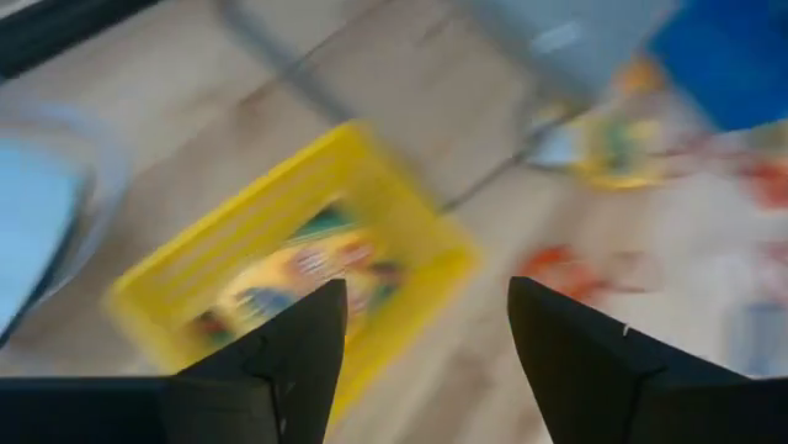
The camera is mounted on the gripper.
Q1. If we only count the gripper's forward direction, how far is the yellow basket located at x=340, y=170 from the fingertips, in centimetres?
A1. Still 15.5 cm.

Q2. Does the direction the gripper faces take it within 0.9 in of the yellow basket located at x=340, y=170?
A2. no

